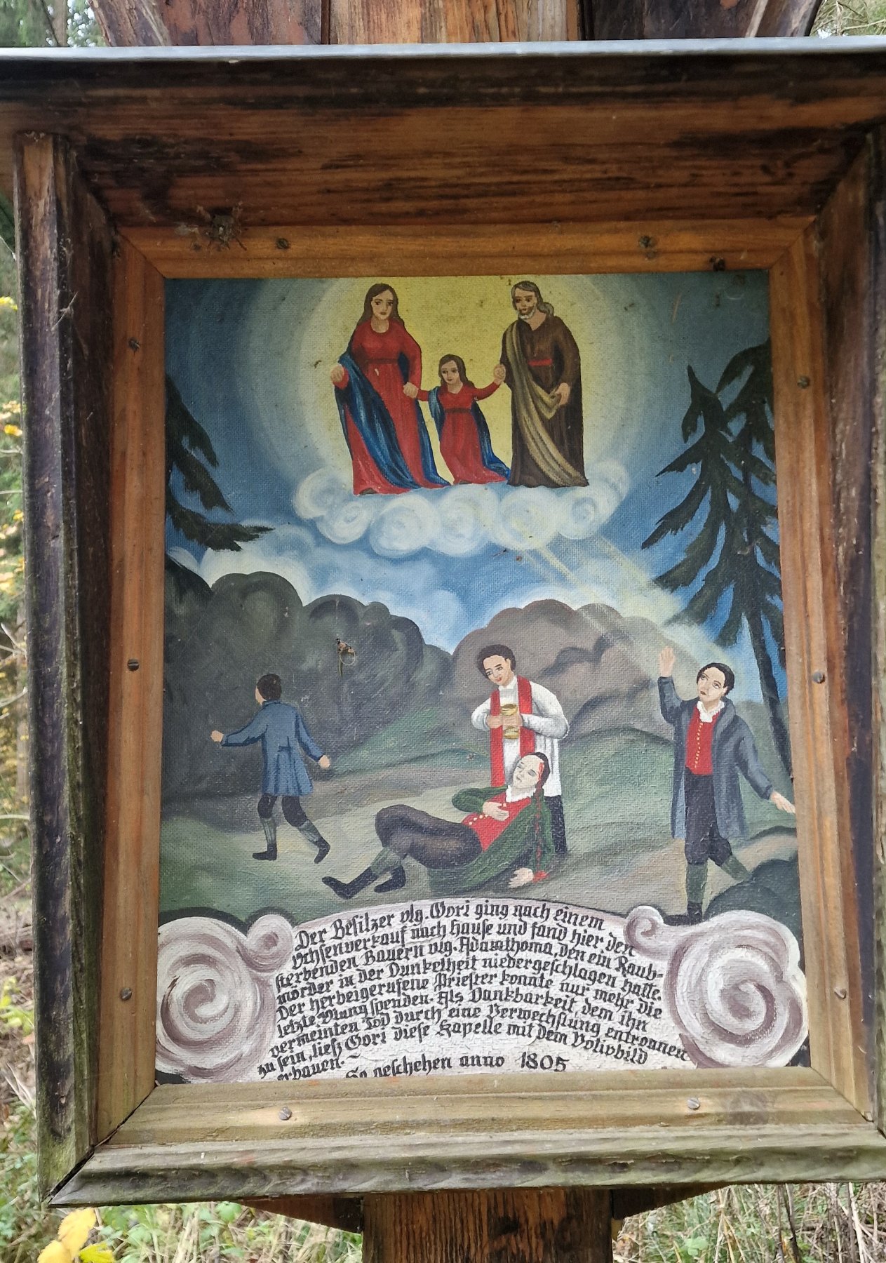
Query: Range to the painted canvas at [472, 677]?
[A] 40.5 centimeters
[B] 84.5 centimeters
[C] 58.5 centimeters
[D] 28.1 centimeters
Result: B
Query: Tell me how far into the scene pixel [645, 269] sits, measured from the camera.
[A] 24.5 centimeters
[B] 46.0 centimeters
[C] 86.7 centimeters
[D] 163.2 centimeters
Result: C
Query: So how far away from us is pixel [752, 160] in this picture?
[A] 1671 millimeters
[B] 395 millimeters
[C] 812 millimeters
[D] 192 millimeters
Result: C
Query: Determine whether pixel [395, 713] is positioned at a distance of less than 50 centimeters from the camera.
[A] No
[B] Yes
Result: A
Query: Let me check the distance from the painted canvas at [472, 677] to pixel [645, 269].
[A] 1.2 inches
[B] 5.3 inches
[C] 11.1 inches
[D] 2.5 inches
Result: C
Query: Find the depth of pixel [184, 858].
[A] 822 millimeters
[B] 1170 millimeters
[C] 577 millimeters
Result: A
